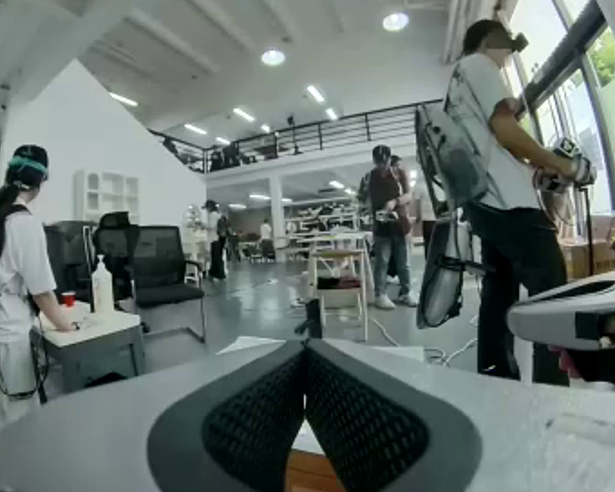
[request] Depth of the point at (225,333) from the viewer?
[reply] Around 231.0 centimeters
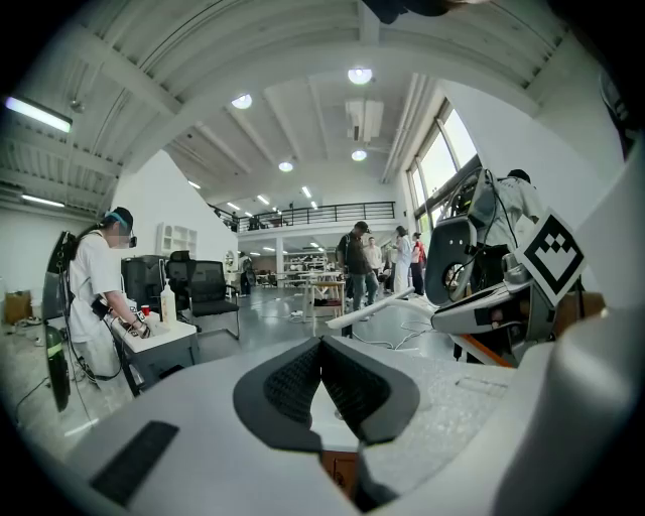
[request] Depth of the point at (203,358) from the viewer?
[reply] Around 108.1 centimeters
